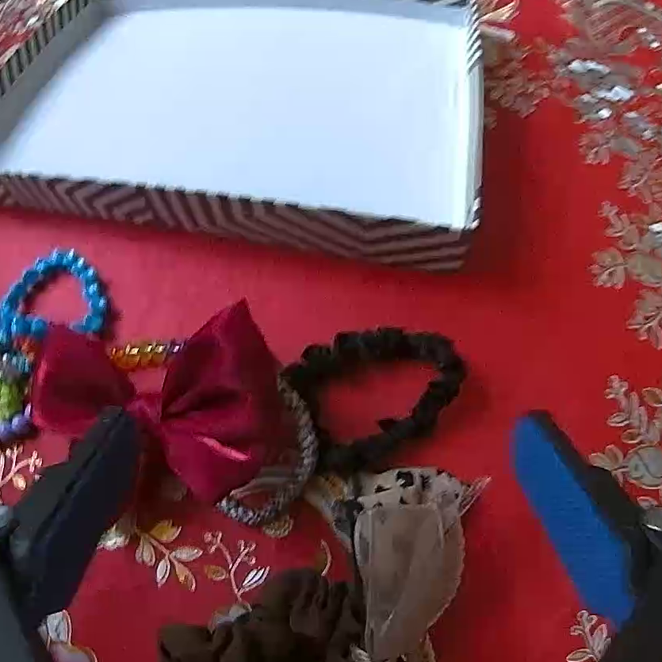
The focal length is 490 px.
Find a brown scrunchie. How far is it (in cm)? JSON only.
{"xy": [301, 633], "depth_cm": 12.8}
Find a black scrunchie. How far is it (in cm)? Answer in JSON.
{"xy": [350, 350], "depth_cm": 20.0}
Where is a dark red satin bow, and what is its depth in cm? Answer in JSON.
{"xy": [213, 419], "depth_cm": 16.1}
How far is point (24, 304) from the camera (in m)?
0.23
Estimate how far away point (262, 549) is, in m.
0.17
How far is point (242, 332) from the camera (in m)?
0.16
